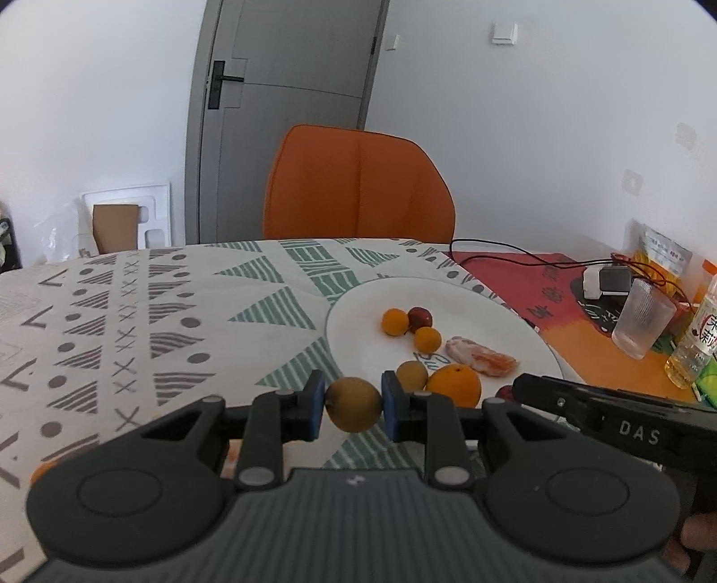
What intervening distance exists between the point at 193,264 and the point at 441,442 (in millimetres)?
360

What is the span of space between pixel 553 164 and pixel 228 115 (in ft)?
4.28

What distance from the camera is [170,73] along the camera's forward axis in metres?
1.03

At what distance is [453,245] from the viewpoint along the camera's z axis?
1.940ft

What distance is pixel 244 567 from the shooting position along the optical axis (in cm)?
3.6

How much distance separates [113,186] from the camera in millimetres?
1165

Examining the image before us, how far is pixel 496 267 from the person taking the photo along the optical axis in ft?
1.77

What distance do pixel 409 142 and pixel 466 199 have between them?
381mm

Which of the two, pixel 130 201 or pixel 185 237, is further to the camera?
pixel 185 237

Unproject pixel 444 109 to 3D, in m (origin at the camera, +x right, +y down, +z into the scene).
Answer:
(0.332, -0.708, 1.066)

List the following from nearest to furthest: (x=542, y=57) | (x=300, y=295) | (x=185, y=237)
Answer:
(x=300, y=295) → (x=542, y=57) → (x=185, y=237)

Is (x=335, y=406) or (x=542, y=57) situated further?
(x=542, y=57)

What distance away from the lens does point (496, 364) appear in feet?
0.88

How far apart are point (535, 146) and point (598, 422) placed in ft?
3.03

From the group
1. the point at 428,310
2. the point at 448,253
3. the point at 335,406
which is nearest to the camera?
the point at 335,406

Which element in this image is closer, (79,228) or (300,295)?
(300,295)

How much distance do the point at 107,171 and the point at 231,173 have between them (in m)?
0.62

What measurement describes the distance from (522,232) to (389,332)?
772 millimetres

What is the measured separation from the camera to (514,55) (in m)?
0.74

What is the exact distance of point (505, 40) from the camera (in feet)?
2.41

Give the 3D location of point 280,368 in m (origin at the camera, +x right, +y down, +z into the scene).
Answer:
(-0.057, 0.053, 0.248)

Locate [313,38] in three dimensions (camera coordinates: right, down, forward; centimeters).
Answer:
(-19.5, -122.5, 120.0)

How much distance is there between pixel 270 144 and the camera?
4.645ft
